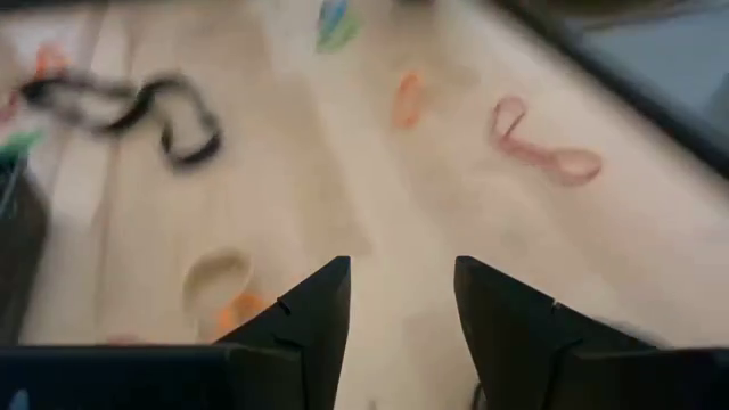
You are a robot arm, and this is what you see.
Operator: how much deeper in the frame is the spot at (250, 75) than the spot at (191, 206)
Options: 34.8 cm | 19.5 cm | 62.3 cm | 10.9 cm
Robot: 10.9 cm
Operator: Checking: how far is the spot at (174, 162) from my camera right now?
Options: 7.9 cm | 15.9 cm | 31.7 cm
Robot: 31.7 cm
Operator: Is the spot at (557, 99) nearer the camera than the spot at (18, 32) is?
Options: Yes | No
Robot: Yes
